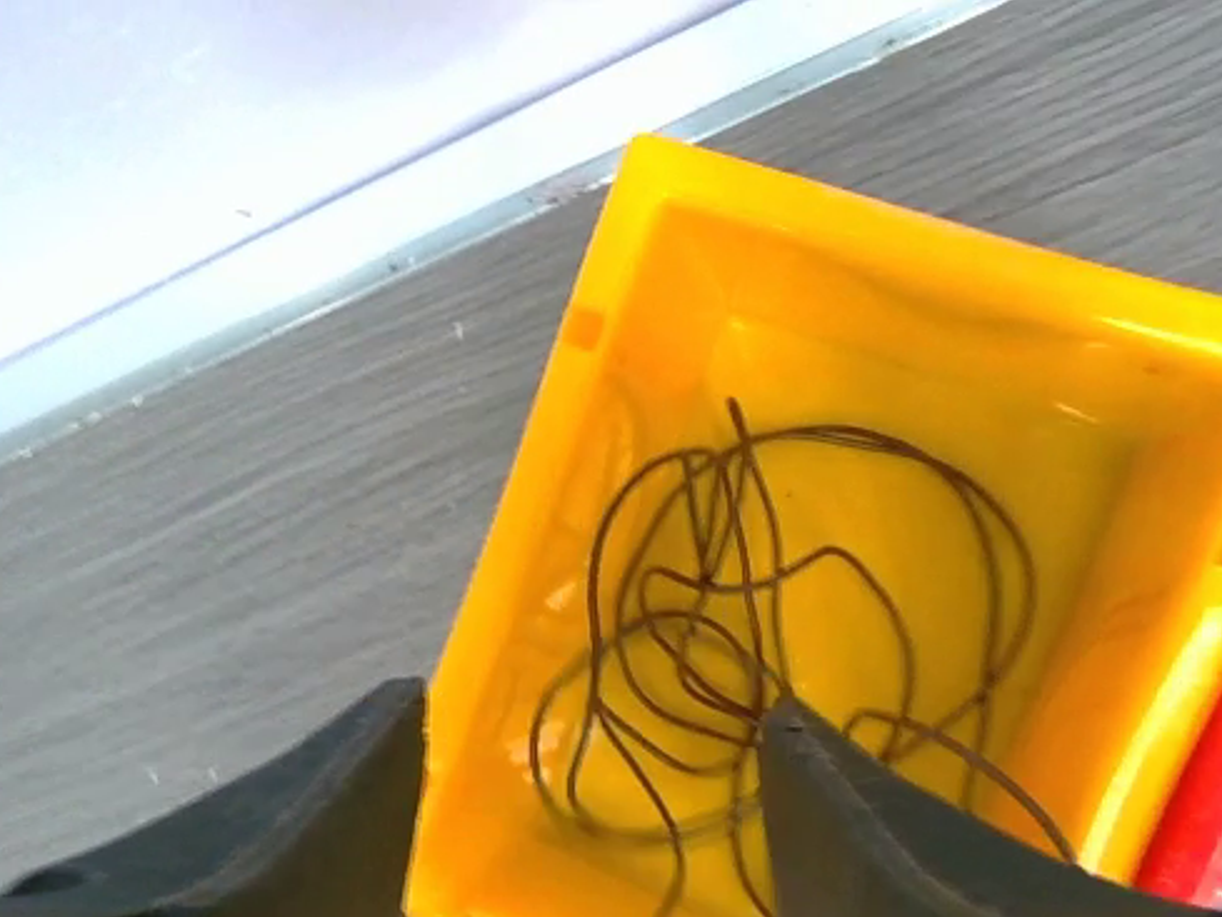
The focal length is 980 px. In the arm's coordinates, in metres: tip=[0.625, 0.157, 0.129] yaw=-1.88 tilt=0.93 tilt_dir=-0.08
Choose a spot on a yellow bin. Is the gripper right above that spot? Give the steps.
Yellow bin: pixel (1200, 423)
Spot straight below the gripper: (705, 679)
Gap right in the picture ≈ 0.097 m
Gap up in the picture ≈ 0.050 m
Picture right, in the arm's axes = (cos(yaw), sin(yaw)) = (cos(-1.88), sin(-1.88)) = (-0.304, -0.953)
Picture up, in the arm's axes = (-sin(yaw), cos(yaw)) = (0.953, -0.304)
Move = gap right × picture right + gap up × picture up = 0.097 × (-0.304, -0.953) + 0.050 × (0.953, -0.304) = (0.018, -0.108) m
New position = tip + move = (0.625, 0.157) + (0.018, -0.108) = (0.643, 0.049) m
Length of the move = √(0.018² + (-0.108)²) = 0.109 m
Lined up (within 0.02 m)? 0.109 ≥ 0.02, so no
